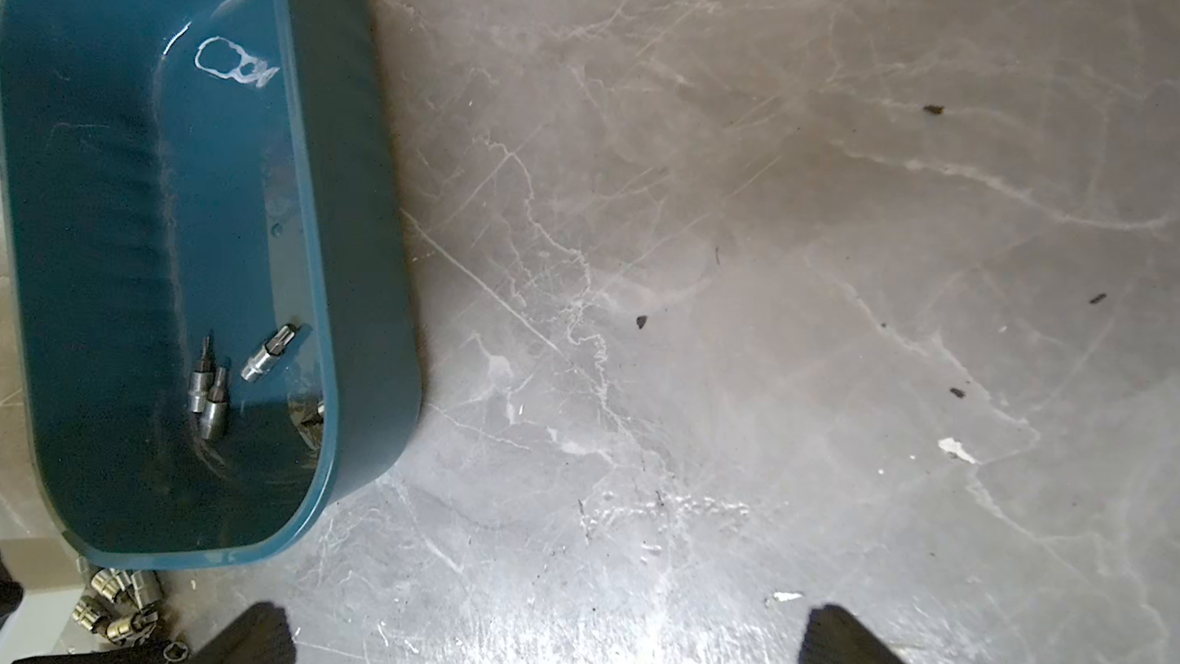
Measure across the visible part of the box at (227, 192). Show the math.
True span ≈ 16.9 cm
Opposite edges: (4, 219), (396, 173)
Apparent span = sqrt((396 - 4)^2 + (219 - 173)^2) = 395 px
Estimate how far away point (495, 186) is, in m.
0.23
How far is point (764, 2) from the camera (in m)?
0.19
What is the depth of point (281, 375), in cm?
26.3
